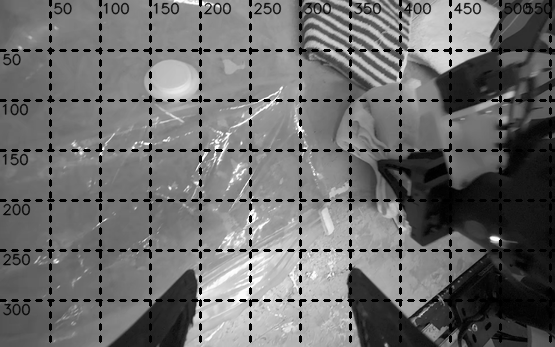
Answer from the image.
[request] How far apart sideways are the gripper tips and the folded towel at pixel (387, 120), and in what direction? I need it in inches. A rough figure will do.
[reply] I'd say 5in to the right.
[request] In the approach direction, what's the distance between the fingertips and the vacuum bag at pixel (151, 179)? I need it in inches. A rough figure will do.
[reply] Still 5in.
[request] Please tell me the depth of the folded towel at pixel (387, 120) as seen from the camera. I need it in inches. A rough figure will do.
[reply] 9in, roughly.
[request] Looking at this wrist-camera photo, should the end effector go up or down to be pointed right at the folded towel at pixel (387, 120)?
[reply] Go up.
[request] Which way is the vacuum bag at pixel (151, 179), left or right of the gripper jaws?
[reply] Confirmed: left.
